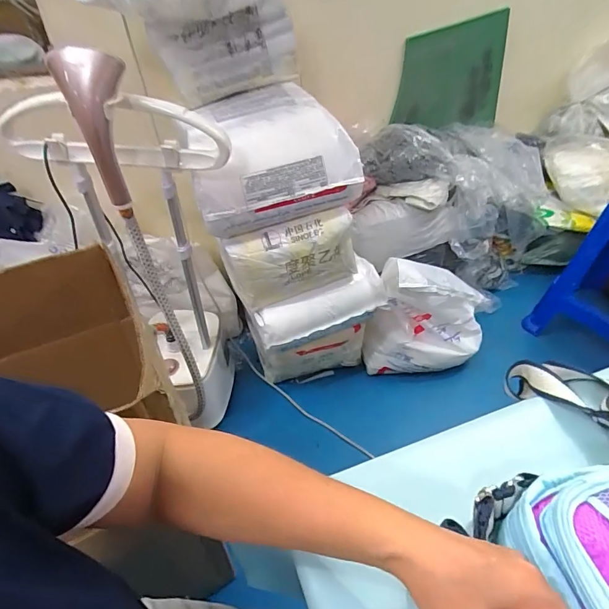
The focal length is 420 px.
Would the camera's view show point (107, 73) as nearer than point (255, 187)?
Yes

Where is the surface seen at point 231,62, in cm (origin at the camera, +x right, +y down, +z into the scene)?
(-16.0, -52.9, 90.7)

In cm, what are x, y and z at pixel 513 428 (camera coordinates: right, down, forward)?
(20.8, 12.4, 41.4)

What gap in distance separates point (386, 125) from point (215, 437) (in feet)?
3.86

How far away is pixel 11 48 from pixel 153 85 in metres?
0.56

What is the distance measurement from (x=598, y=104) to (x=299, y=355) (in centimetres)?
148.3

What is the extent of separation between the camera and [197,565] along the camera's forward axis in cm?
79.3

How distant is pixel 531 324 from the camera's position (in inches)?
57.05

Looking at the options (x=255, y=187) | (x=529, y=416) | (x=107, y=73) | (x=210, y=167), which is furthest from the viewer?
(x=255, y=187)

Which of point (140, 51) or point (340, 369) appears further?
point (340, 369)

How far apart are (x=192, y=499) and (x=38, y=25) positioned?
2.81 metres

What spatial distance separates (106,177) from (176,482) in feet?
2.03

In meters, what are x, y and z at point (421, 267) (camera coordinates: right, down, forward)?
(0.333, -0.105, 1.179)

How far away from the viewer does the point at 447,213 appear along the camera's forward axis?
1299mm

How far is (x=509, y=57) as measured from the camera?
1898 mm

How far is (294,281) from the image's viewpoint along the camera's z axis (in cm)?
103.8

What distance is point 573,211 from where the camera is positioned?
5.025ft

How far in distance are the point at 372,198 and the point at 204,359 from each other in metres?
0.69

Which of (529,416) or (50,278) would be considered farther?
(50,278)

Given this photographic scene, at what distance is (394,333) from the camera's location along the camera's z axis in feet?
4.06

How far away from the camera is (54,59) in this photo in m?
0.65

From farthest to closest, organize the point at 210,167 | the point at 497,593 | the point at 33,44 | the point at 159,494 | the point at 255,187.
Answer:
the point at 33,44, the point at 255,187, the point at 210,167, the point at 159,494, the point at 497,593

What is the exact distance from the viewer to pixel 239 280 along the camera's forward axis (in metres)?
1.01
